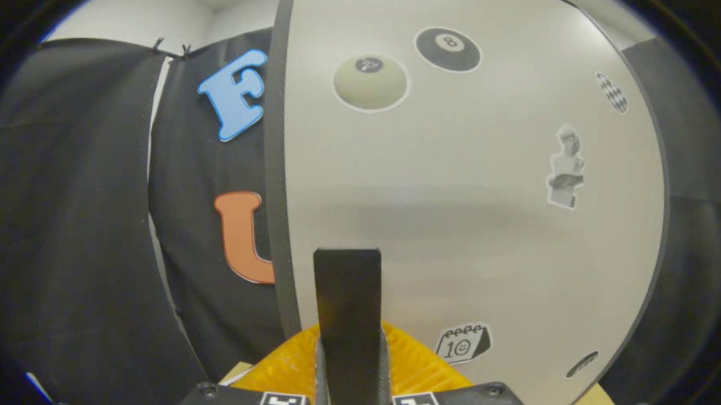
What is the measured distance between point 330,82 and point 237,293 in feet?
2.75

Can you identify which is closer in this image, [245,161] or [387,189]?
[387,189]

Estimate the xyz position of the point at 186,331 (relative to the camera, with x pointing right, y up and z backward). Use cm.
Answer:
(-70.5, -57.7, -76.8)

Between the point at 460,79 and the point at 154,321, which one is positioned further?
the point at 154,321

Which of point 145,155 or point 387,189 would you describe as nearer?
point 387,189

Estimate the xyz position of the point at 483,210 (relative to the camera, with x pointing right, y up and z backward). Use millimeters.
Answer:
(75, -4, -150)

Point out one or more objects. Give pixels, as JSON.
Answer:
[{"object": "dark upright handle", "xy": [348, 324]}]

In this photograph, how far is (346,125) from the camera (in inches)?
6.04

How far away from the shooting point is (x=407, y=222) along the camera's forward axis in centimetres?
15.2

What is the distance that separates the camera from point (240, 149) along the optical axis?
799mm

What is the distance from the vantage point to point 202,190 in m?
0.79

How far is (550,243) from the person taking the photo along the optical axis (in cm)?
14.7

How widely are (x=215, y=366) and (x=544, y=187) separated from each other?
121.1 centimetres

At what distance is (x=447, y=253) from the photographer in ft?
0.50

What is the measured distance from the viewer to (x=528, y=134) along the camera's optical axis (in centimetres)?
14.5

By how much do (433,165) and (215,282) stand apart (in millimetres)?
877

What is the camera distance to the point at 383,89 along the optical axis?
152 mm
